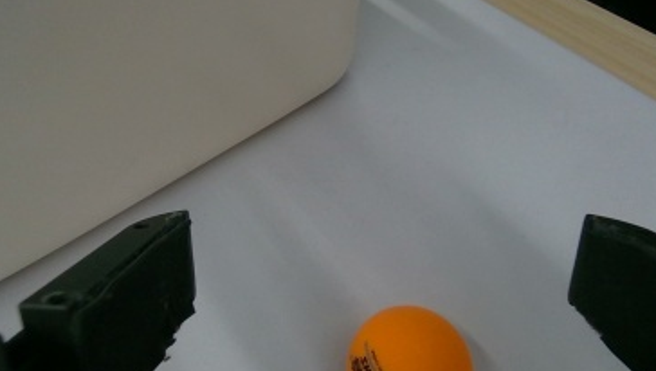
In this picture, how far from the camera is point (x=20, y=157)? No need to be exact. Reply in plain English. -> Approximately 0.13m.
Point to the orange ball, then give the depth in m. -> (x=411, y=357), 0.11m
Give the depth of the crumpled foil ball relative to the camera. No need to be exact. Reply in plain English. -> This image doesn't seem to have a crumpled foil ball in it.
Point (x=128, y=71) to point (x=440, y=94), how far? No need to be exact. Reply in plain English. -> It's about 0.16m.
